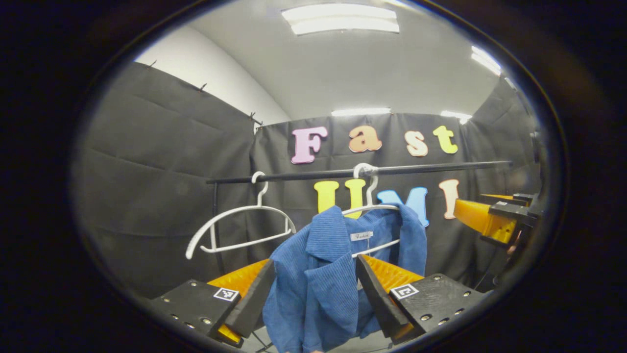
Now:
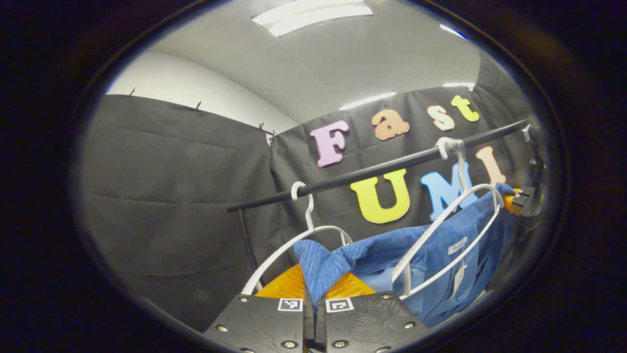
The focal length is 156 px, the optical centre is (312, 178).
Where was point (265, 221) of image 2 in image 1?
[234, 200]
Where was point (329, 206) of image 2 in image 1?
[292, 199]
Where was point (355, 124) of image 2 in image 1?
[334, 132]
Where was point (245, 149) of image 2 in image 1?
[233, 133]
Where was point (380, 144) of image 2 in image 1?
[350, 156]
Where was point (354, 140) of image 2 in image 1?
[329, 147]
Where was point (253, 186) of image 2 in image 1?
[230, 167]
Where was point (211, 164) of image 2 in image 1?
[200, 142]
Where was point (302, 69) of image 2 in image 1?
[309, 69]
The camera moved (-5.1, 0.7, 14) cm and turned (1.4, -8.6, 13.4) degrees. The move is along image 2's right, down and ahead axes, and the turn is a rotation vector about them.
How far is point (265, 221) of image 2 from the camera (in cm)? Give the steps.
Match in image 1: (234, 200)
Lens distortion: too large to triangulate
Depth ≈ 93.5 cm
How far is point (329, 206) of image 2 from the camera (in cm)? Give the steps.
Match in image 1: (292, 199)
Lens distortion: small
Corrected for the turn = (292, 199) rotated by (-1.4, 8.6, -13.4) degrees = (321, 204)
Shift in x = 321 − 329 = -8 px, too small to triangulate
Depth ≈ 94.0 cm
